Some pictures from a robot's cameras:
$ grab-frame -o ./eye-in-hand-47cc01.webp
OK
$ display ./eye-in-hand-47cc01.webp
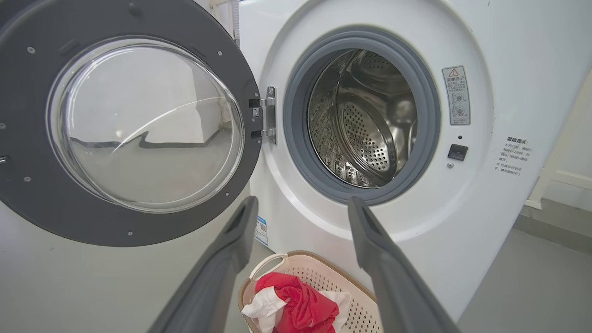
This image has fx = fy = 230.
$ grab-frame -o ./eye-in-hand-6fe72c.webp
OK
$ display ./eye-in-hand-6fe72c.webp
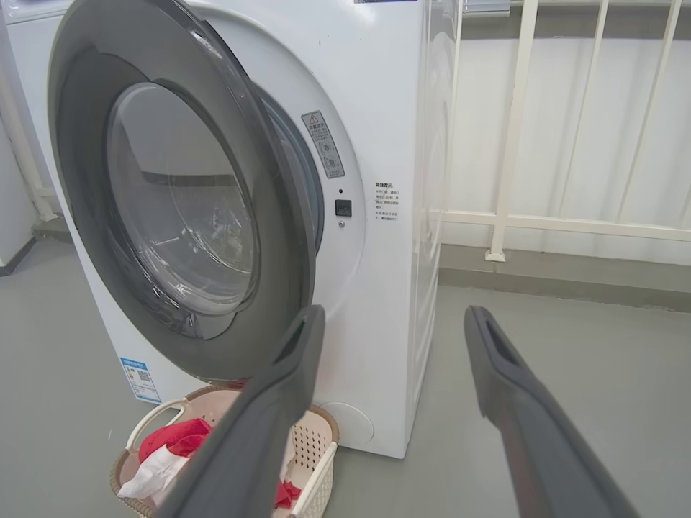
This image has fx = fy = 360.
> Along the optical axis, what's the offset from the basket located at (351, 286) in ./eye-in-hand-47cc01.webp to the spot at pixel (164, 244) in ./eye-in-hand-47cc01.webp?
0.272 m.
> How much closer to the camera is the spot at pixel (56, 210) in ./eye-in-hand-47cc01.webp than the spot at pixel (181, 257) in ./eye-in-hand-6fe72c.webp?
0.240 m.
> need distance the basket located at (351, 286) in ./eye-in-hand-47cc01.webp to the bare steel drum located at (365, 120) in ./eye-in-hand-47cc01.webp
0.515 m.
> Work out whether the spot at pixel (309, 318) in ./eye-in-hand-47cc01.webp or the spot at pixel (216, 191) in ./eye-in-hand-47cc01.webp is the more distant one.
The spot at pixel (216, 191) in ./eye-in-hand-47cc01.webp.
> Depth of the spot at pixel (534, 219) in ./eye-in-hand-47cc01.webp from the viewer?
0.833 m.
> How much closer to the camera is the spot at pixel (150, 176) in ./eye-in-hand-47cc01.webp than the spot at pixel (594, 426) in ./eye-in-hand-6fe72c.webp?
0.218 m.
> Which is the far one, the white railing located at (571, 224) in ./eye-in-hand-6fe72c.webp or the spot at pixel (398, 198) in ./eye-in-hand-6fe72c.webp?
The white railing located at (571, 224) in ./eye-in-hand-6fe72c.webp.
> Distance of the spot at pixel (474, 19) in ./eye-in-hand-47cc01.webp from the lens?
0.262 m.
